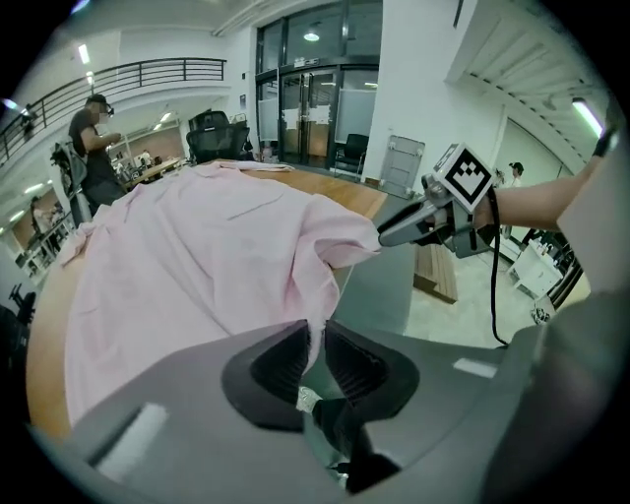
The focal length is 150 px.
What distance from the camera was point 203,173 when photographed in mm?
453

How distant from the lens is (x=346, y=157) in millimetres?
2918

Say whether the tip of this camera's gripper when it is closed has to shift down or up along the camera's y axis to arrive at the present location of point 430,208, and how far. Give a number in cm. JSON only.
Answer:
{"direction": "up", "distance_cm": 11.4}

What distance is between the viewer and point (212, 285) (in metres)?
0.142

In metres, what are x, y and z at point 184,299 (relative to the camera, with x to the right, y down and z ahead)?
(-0.135, 0.053, 0.122)

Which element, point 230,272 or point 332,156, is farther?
point 332,156

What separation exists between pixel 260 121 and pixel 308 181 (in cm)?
514.6

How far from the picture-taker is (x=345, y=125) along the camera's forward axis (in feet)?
8.948

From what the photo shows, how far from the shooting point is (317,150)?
3377 millimetres

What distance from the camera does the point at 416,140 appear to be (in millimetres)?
1962

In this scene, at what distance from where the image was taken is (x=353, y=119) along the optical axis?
2.561 metres

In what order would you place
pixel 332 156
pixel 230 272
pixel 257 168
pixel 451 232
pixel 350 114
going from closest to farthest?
pixel 230 272 → pixel 451 232 → pixel 257 168 → pixel 350 114 → pixel 332 156

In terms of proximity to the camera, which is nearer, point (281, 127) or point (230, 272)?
point (230, 272)

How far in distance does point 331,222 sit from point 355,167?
11.184 ft

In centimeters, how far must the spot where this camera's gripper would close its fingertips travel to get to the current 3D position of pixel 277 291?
6.3

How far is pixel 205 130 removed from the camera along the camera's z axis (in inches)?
37.20

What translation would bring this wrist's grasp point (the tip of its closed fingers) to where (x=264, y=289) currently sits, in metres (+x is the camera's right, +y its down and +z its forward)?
(-0.059, -0.010, 0.039)

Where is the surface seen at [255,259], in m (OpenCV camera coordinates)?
(-0.069, 0.013, 0.170)

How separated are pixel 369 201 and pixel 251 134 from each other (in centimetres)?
507.4

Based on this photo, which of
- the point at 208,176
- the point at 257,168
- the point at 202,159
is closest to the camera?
the point at 208,176

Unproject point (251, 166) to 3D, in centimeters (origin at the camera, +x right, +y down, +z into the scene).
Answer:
(-24.5, -32.7, 52.1)

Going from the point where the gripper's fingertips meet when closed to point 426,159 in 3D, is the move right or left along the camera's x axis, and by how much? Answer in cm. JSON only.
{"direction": "right", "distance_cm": 203.8}

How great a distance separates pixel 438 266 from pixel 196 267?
80.41 inches

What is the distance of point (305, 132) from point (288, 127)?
0.565 metres

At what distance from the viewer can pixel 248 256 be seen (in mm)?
173

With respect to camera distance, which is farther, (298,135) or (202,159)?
(298,135)

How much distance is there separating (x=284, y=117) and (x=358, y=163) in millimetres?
2496
